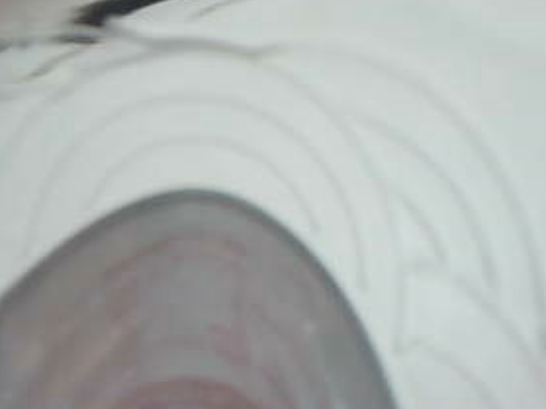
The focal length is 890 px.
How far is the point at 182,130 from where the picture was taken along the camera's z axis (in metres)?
0.302

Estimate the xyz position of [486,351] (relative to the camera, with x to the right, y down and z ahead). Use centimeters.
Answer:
(5.7, 3.9, 24.1)

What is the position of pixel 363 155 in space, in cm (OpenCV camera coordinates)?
(3.0, -1.6, 29.4)

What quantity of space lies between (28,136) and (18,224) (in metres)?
0.040

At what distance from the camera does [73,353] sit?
0.243 metres

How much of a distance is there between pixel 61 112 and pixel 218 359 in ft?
0.380

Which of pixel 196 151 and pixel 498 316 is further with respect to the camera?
pixel 196 151

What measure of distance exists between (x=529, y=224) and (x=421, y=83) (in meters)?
0.073

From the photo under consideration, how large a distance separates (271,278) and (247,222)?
0.023m

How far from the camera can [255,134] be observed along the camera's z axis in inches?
11.81

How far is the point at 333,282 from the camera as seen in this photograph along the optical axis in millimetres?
260

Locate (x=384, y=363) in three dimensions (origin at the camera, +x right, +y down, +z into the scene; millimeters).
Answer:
(30, 42, 242)

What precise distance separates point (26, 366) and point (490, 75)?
0.620 feet

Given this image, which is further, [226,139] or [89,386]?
[226,139]

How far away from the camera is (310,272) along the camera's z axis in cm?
26.2

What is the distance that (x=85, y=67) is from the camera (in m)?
0.326

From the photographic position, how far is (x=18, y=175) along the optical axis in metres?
0.288

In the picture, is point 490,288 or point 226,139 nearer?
point 490,288

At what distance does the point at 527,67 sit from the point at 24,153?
182mm

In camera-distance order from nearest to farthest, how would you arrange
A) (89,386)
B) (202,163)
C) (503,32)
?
(89,386)
(202,163)
(503,32)

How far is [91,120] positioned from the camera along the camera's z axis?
1.004 ft

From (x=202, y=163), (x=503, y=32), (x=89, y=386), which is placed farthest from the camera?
(x=503, y=32)

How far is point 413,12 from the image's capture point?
351 mm
